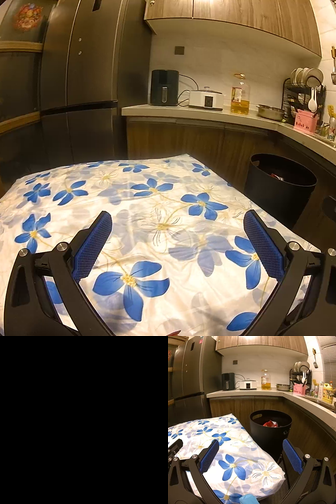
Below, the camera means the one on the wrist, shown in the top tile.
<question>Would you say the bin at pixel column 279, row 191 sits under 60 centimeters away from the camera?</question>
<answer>Yes</answer>
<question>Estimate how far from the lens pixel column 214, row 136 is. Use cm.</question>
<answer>91.6 centimeters</answer>
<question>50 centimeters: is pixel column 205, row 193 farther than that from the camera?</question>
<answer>No</answer>
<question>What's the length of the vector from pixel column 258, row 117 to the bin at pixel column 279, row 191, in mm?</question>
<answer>866 millimeters</answer>
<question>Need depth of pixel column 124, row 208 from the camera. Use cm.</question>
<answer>30.8 centimeters</answer>
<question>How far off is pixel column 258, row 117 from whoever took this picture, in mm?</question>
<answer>963 millimeters</answer>
